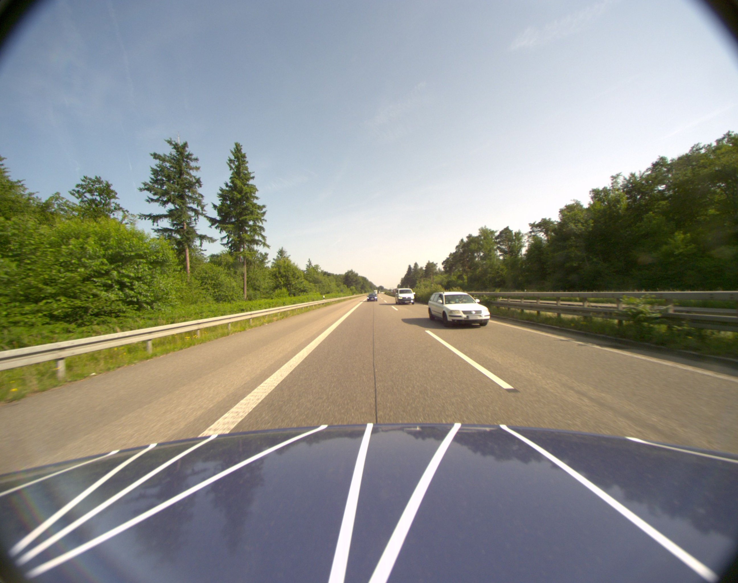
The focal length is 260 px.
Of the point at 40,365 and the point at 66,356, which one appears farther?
the point at 66,356

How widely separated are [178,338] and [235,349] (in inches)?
80.0

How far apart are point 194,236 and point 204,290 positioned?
11574mm

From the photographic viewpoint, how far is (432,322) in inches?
532

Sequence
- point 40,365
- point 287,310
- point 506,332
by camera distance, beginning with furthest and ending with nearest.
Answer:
point 287,310 → point 506,332 → point 40,365

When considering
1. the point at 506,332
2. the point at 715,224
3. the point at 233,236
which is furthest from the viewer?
the point at 233,236

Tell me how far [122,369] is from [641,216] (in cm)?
5660

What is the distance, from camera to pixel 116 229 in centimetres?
983

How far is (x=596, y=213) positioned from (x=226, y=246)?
70783mm

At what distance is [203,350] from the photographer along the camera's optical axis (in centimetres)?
824

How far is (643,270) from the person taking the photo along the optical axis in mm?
30165

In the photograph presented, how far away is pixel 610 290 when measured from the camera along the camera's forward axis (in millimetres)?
32999

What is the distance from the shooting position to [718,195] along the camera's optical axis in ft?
103

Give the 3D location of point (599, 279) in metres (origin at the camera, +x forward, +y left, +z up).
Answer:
(36.05, -31.87, 2.12)

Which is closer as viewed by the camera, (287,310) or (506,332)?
(506,332)

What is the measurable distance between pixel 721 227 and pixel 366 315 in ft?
134

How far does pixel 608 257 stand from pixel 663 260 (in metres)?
16.8

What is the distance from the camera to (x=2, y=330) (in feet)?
19.0

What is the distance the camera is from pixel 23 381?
483 centimetres

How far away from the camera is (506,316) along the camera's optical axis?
13136 millimetres

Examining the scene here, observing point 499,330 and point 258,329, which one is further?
point 258,329

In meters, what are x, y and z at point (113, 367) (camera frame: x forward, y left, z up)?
(5.95, 5.90, -1.67)

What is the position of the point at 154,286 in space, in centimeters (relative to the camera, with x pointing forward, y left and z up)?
(1009, 842, 30)
